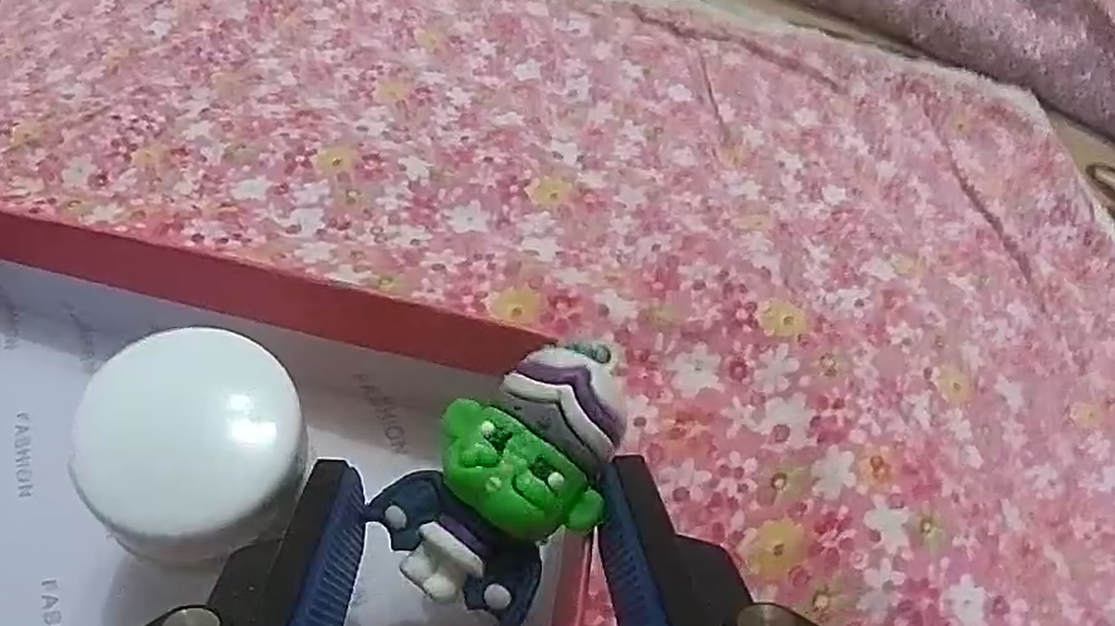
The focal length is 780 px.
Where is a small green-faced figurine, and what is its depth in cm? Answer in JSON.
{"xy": [517, 469], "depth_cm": 11.3}
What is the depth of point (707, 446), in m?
0.166
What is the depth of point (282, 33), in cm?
32.8
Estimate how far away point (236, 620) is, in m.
0.079
